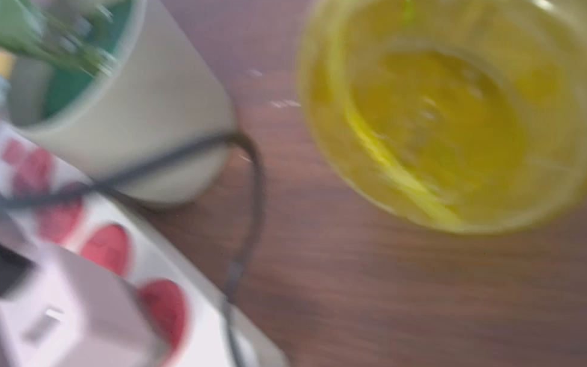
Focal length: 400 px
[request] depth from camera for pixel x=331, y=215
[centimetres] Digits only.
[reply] 17.8
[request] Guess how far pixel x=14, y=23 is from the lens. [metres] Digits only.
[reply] 0.149
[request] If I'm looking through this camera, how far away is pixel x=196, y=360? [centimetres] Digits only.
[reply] 13.5
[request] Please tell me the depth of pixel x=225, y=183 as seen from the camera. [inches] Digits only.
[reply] 8.2
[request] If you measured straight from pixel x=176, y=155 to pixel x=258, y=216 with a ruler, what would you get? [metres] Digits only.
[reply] 0.047
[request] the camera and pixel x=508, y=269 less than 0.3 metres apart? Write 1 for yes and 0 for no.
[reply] 1
